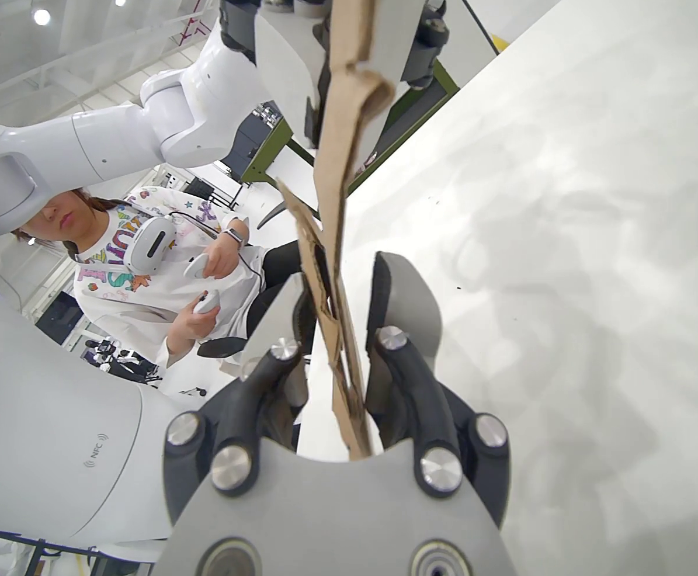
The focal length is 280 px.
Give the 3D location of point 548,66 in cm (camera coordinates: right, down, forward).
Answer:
(22.7, -25.1, 27.6)

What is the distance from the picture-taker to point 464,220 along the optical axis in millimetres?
294

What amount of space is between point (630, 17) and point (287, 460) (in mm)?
442

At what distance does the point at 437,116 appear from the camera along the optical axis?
42.1 cm

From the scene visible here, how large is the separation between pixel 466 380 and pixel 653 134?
0.231 meters

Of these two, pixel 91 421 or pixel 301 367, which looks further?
pixel 91 421

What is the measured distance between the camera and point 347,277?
0.441 metres

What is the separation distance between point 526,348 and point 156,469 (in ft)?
1.556

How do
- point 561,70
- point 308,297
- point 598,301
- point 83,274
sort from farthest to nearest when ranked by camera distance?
point 83,274, point 561,70, point 598,301, point 308,297

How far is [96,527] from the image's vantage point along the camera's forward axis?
32.6cm

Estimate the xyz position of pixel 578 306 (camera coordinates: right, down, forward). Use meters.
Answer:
(0.156, 0.012, 0.180)

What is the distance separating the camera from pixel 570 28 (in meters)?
0.266

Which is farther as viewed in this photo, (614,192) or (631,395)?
(614,192)

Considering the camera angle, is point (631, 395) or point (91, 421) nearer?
point (631, 395)

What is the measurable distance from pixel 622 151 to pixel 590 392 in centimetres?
18.2

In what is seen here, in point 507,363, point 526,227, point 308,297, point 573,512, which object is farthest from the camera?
point 526,227

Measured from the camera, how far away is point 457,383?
230mm

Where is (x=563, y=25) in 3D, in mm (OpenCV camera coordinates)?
(257, -312, 276)

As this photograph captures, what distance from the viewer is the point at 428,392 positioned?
0.072 metres

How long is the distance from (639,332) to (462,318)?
122 mm

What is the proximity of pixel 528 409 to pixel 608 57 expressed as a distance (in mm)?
327

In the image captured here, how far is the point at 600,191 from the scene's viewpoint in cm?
19.3

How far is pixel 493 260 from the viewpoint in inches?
9.77
